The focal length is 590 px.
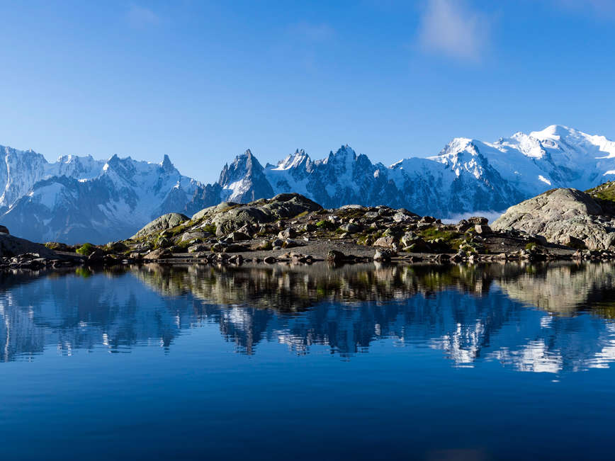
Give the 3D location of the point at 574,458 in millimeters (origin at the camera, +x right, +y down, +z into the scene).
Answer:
(7285, 6236, 15817)

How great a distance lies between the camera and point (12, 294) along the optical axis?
67354mm

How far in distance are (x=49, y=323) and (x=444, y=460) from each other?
36.8m

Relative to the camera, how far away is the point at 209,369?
92.6 feet

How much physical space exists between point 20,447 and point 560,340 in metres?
27.8

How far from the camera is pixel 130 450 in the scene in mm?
17439

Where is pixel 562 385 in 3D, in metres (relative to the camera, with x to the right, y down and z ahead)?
(10.40, 6.33, 23.60)

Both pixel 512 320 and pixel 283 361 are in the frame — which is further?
pixel 512 320

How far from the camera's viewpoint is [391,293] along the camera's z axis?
6028 centimetres

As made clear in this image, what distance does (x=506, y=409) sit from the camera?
805 inches

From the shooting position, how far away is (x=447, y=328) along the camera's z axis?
125ft

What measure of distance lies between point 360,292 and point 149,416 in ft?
141

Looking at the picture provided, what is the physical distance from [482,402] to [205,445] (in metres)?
10.2

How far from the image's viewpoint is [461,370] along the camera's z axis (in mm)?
26690

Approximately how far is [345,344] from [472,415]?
1407cm

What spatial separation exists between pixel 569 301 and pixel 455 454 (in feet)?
130

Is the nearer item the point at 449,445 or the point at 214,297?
the point at 449,445

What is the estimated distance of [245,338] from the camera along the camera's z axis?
3582cm

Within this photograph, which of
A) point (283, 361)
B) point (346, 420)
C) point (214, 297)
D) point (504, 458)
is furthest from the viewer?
point (214, 297)

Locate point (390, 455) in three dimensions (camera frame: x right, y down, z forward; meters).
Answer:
(2.31, 6.29, 16.32)

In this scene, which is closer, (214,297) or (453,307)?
(453,307)

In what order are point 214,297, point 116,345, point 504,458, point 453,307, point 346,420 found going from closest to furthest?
1. point 504,458
2. point 346,420
3. point 116,345
4. point 453,307
5. point 214,297

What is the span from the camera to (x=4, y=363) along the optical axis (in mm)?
30940
